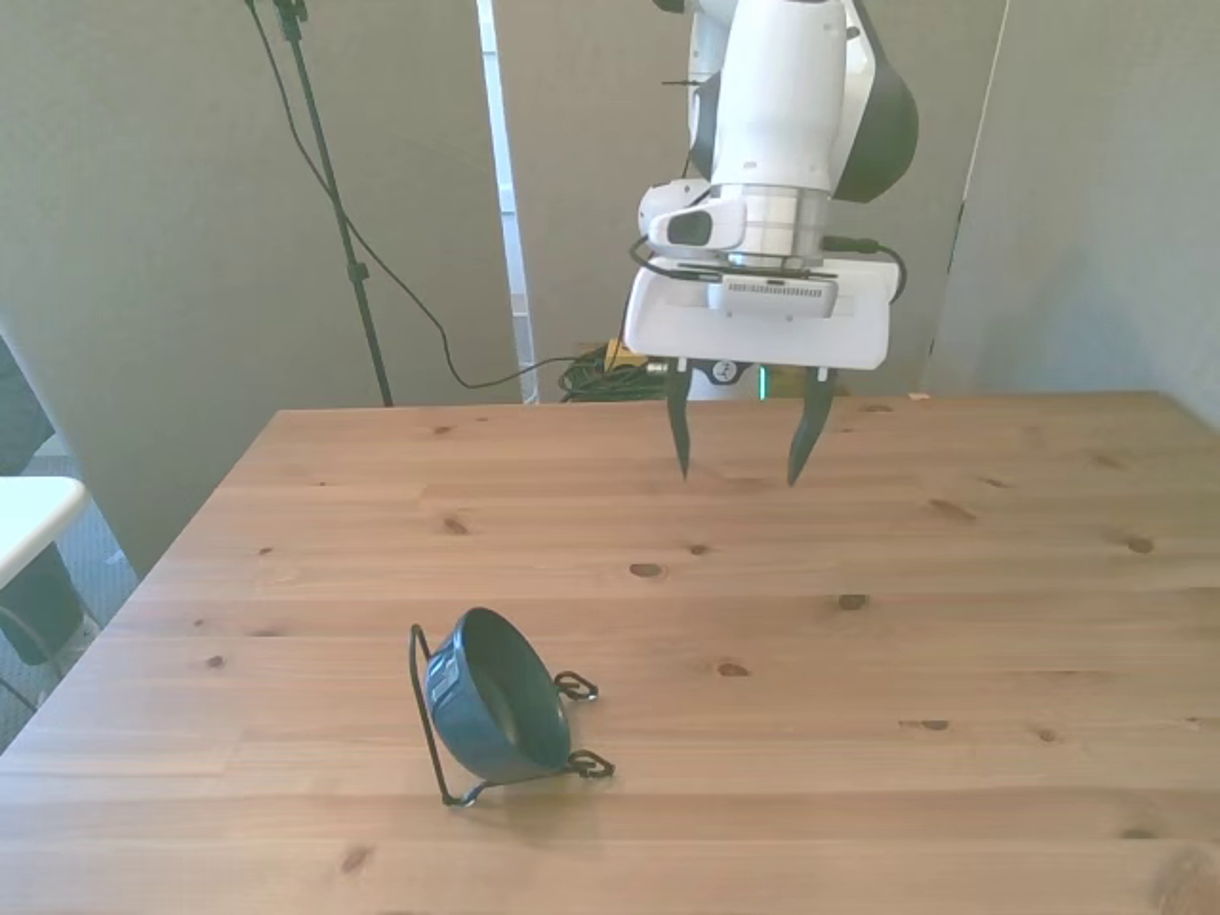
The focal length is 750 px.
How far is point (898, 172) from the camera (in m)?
0.59
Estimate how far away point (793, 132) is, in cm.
49.7
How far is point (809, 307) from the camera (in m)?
0.55
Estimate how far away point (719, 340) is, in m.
0.56
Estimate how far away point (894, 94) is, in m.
0.57
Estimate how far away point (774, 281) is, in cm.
53.6
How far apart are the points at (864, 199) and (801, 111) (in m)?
0.15
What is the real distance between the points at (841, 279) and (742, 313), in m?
0.07
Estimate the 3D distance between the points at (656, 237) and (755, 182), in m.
0.08
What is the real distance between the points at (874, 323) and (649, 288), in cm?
16.8
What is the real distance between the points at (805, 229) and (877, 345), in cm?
10.6
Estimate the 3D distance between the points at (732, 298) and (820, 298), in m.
0.06
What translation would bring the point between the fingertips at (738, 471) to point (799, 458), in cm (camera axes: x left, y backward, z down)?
-4.5, 1.7, -1.1
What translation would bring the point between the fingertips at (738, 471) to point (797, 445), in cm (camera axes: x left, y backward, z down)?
-4.3, 2.0, -2.1
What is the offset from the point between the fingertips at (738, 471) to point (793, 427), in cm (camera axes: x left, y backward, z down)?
-4.2, 1.4, -3.5
